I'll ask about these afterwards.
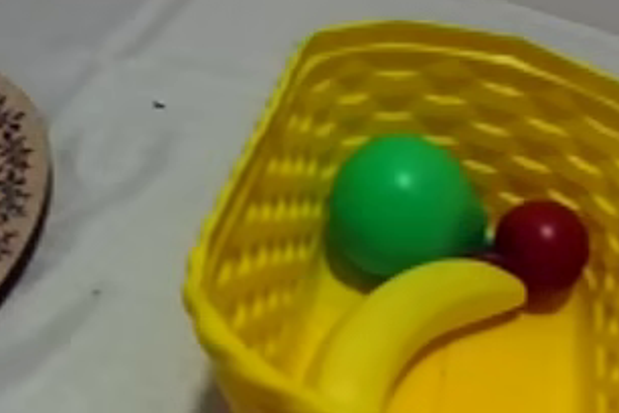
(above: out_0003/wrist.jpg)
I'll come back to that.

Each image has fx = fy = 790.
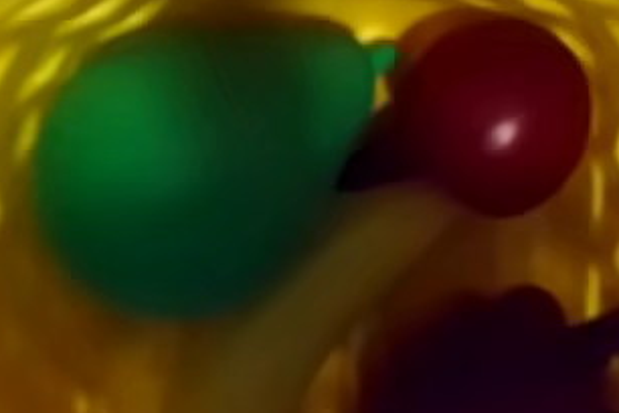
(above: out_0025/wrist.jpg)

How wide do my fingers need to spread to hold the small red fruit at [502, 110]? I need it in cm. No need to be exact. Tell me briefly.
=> Somewhere near 5 cm.
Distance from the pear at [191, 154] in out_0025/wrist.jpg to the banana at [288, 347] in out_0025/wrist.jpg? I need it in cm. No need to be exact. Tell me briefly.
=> 6 cm
